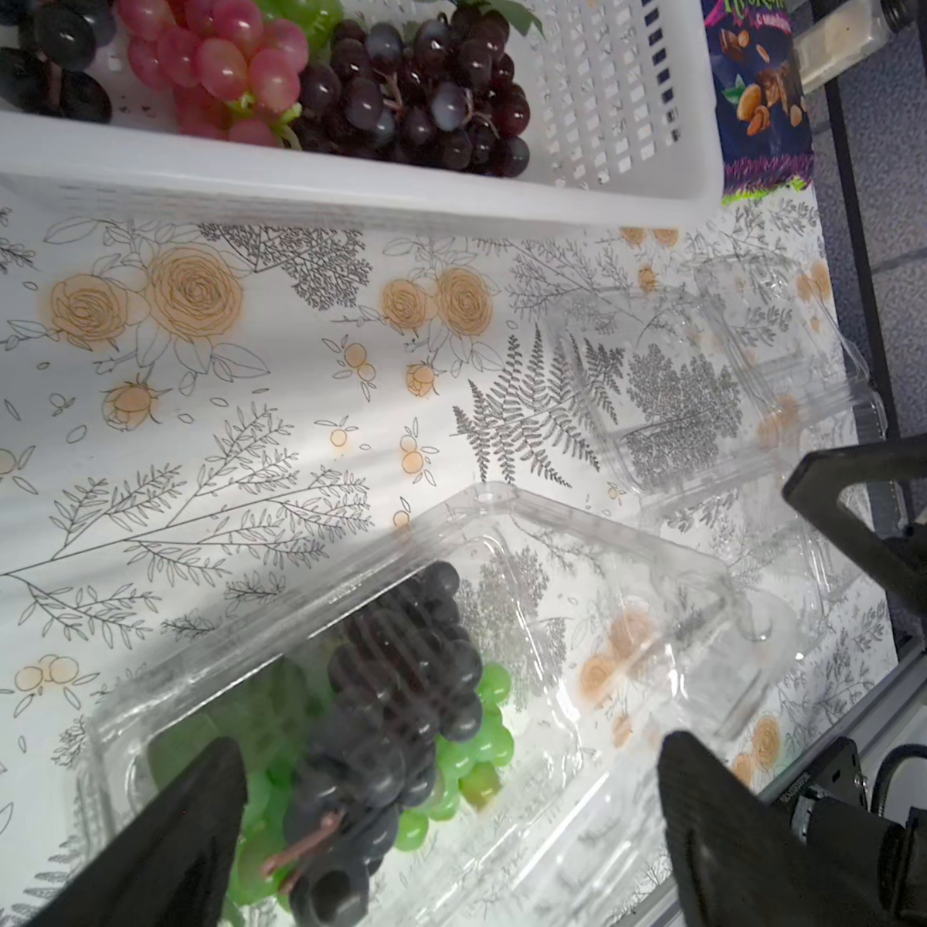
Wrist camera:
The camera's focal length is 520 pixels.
Along the direction of approach, how far does the empty container at 666,385 lie ahead of the tips? Give it in centimetres. Round it.

Approx. 32cm.

How far does the arm still need to advance before the fingertips are even with the filled container at 120,747? Give it in centimetres. Round it.

Approx. 7cm.

The filled container at 120,747 sideways from the fingers: how far? Give it in centimetres. Round it.

Left 13cm.

How far to the left or right of where the gripper is pointing is the empty container at 666,385? Give it in centimetres. Round it.

Right 17cm.

